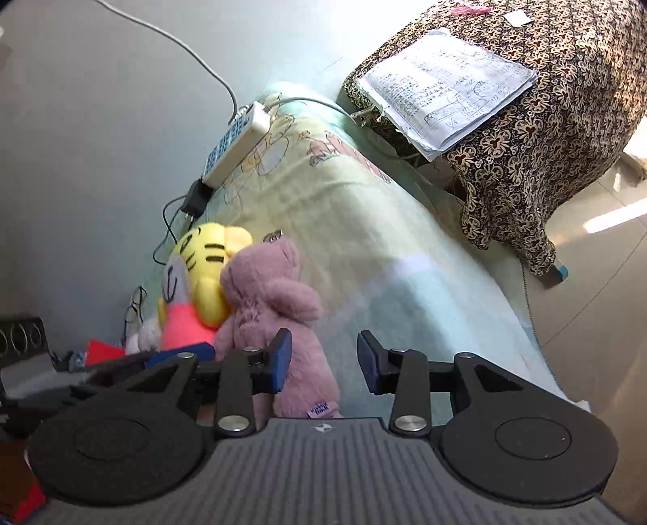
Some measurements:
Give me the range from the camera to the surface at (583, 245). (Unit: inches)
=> ~25.4 inches.
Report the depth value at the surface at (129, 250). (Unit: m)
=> ~0.737 meters.
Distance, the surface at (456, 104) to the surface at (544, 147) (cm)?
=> ~13.6 centimeters.
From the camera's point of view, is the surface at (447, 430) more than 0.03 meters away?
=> Yes.
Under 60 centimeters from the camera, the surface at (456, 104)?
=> Yes.
